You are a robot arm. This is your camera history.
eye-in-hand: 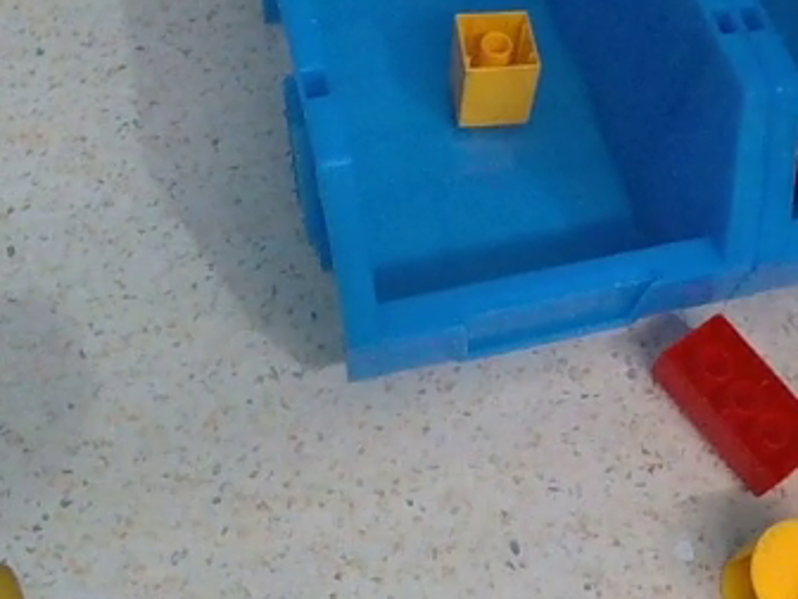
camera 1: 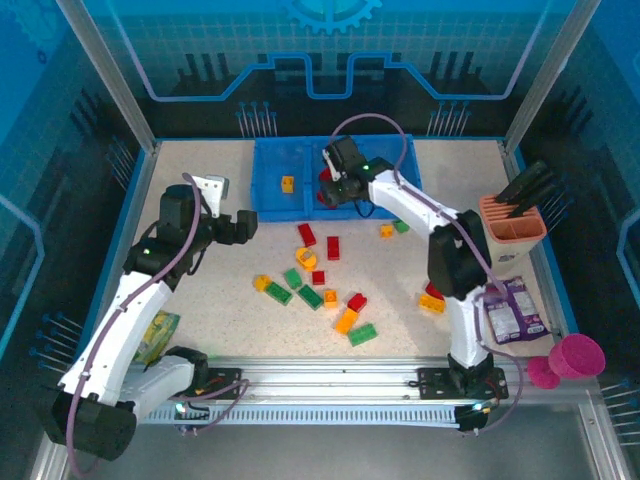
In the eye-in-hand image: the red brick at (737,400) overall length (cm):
6.3
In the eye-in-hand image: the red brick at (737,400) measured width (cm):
3.7
